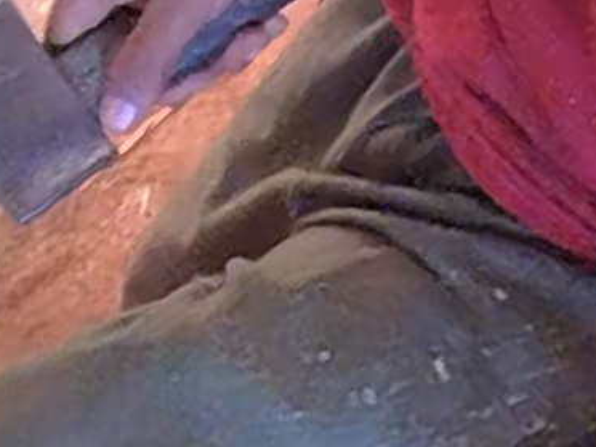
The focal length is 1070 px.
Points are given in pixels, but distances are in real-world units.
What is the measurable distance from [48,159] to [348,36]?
0.671 feet

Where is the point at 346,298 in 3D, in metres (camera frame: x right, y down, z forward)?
(0.018, 0.029, 0.436)

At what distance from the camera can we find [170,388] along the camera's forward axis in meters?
0.43

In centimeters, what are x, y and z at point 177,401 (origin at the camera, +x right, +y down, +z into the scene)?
(-4.8, 6.9, 42.4)

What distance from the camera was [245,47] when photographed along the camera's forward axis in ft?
1.52

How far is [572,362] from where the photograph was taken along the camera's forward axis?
406mm

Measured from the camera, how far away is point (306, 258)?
46.1cm

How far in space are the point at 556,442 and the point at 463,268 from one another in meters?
0.07

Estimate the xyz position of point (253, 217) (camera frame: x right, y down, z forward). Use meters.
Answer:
(-0.024, -0.004, 0.569)

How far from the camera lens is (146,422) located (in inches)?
16.76

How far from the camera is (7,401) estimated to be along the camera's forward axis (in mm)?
1262

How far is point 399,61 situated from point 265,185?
0.353ft

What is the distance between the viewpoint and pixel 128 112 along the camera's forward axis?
0.44 meters

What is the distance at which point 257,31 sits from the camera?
46.1cm

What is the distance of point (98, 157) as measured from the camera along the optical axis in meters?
0.44

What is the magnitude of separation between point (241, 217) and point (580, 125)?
234 mm
